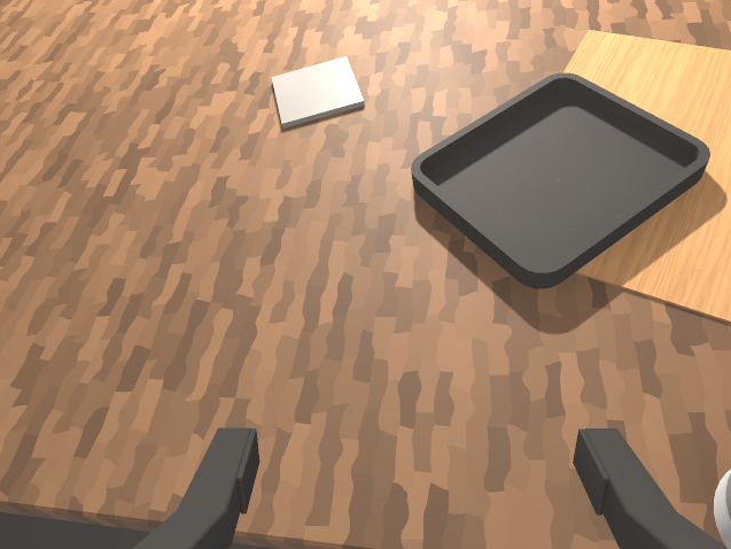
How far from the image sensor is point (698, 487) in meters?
0.291

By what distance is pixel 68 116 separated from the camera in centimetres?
59.1

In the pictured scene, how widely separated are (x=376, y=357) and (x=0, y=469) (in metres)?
0.248

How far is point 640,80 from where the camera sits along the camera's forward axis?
0.480m

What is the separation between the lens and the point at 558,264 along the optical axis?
1.188 ft

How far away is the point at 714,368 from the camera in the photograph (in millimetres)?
326

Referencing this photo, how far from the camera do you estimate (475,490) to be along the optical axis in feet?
1.009

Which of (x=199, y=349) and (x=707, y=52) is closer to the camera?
(x=199, y=349)

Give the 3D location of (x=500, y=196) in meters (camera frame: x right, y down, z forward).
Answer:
(0.101, -0.057, 0.423)

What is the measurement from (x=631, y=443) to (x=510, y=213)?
0.176m

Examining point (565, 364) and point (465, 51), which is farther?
point (465, 51)

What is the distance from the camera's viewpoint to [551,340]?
0.353 meters

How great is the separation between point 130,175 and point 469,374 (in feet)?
1.174

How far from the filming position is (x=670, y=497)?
0.290 meters

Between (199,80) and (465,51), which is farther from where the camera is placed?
(199,80)

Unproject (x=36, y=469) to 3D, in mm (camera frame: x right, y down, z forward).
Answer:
(-206, 122, 357)

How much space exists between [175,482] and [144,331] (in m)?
0.118
